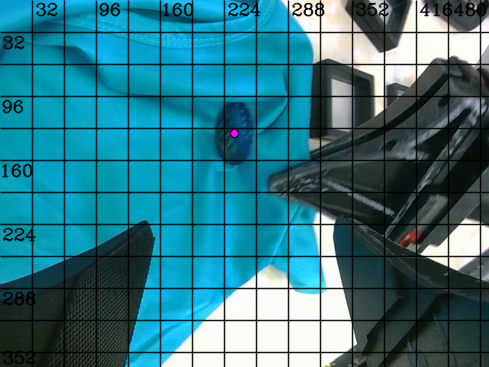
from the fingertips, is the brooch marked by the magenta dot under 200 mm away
yep
